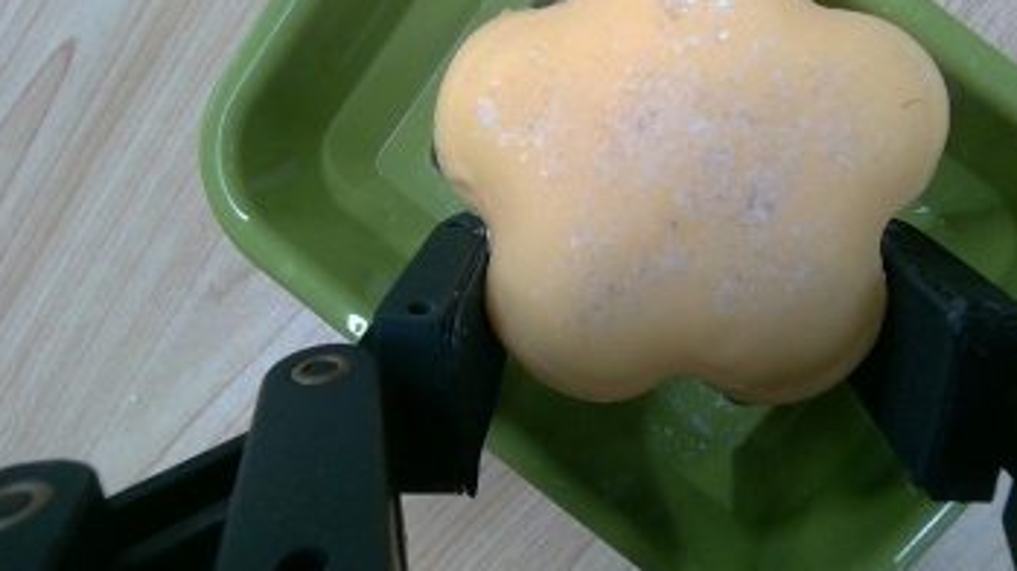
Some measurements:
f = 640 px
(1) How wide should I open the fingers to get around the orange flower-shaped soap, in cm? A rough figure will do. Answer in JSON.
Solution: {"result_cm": 6}
